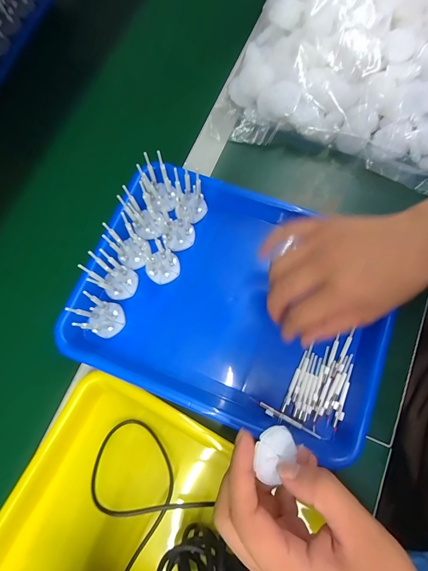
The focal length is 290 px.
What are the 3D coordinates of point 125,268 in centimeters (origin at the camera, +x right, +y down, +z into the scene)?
(-10.1, -1.9, 33.2)

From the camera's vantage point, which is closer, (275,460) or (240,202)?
(275,460)

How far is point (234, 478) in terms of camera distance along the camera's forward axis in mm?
193

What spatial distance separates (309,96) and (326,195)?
4.68 inches

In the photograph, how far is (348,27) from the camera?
1.101ft

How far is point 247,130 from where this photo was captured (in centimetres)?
38.4

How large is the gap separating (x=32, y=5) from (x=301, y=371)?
0.66 m

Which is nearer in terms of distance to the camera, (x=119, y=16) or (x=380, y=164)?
(x=380, y=164)

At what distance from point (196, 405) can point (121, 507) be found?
12.7 cm

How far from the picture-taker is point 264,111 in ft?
1.21

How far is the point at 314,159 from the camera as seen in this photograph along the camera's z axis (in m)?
0.39

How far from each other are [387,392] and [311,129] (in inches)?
12.74

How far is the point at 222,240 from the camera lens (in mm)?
361

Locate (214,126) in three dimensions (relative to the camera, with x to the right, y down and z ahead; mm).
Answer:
(1, -212, 390)

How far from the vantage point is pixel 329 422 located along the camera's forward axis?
0.30 metres

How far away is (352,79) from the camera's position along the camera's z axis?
35.8cm

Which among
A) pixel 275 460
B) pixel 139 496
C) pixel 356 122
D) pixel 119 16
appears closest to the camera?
pixel 275 460

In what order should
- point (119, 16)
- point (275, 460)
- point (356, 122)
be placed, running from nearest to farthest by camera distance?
point (275, 460), point (356, 122), point (119, 16)

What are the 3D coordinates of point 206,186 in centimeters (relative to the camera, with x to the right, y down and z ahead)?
(-0.9, -12.0, 35.4)

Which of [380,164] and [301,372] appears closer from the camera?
[301,372]

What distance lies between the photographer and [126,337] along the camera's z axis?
326mm

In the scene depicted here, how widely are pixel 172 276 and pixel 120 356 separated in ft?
0.34

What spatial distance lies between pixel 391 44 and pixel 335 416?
1.439 ft
